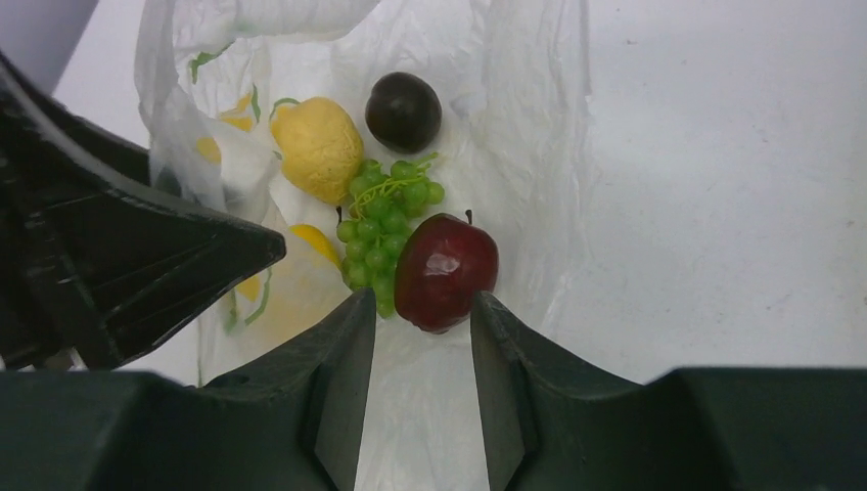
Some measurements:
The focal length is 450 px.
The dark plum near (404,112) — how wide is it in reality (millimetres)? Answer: 63 mm.
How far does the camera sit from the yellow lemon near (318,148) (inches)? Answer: 13.3 in.
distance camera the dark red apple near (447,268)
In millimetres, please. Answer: 301 mm.
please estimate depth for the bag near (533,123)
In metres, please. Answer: 0.388 m.
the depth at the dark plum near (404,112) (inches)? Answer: 13.9 in.
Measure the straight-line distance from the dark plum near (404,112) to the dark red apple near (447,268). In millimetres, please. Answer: 137 mm.
